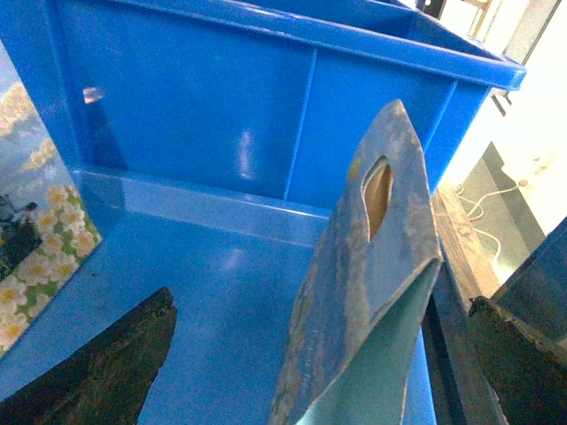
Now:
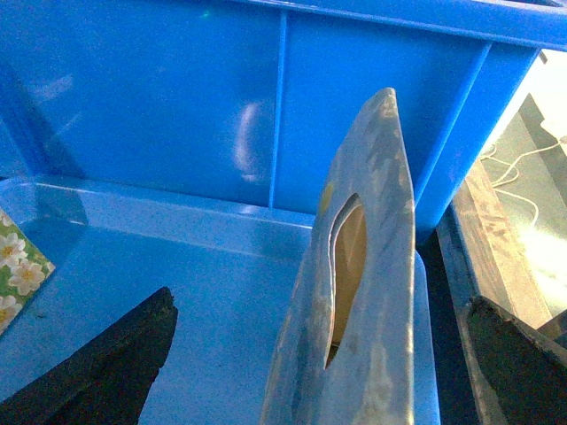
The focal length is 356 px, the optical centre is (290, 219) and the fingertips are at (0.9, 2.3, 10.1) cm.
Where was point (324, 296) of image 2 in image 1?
[360, 219]
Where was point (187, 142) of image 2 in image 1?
[221, 141]
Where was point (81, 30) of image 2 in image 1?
[139, 44]
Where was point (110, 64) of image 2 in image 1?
[160, 73]
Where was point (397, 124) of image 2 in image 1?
[406, 116]
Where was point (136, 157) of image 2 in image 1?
[175, 152]
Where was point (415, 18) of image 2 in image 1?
[408, 60]
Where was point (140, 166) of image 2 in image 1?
[176, 161]
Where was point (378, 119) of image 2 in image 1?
[393, 115]
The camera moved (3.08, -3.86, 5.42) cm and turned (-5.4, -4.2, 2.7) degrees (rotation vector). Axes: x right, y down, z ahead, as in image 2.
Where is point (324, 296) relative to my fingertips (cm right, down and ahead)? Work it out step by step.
In image 1: (360, 219)
Lens distortion: small
Corrected for the turn = (360, 219) rotated by (5.4, 4.2, -2.7) degrees = (387, 181)
Parallax in y = 181 - 296 = -115 px
Pixels from centre = 181 - 219 = -38 px
Depth = (focal length · move down - pixels from centre · move ahead) / parallax = (356 · (-3.86) - (-38) · 5.42) / (-115) = (-1374.16 - (-205.96)) / (-115) = -1168.2 / (-115) = 10.2 cm
Right of the camera = (x - centre x) · depth / focal length = (324 - 290) · 10.2 / 356 = 1.0 cm
Down from the camera = (y - centre y) · depth / focal length = (296 - 219) · 10.2 / 356 = 2.2 cm
Offset = (right, down, depth) - fingertips = (1.0, 2.2, 10.2) - (0.9, 2.3, 10.1) = (0.1, -0.1, 0.1) cm
Between the fingers? yes
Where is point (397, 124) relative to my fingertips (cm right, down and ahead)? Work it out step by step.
In image 1: (406, 116)
Lens distortion: small
Corrected for the turn = (406, 116) rotated by (5.4, 4.2, -2.7) degrees = (434, 69)
Parallax in y = 69 - 124 = -55 px
Pixels from centre = 69 - 219 = -150 px
Depth = (focal length · move down - pixels from centre · move ahead) / parallax = (356 · (-3.86) - (-150) · 5.42) / (-55) = (-1374.16 - (-813)) / (-55) = -561.16 / (-55) = 10.2 cm
Right of the camera = (x - centre x) · depth / focal length = (397 - 290) · 10.2 / 356 = 3.1 cm
Down from the camera = (y - centre y) · depth / focal length = (124 - 219) · 10.2 / 356 = -2.7 cm
Offset = (right, down, depth) - fingertips = (3.1, -2.7, 10.2) - (0.9, 2.3, 10.1) = (2.2, -5.0, 0.1) cm
Between the fingers? no
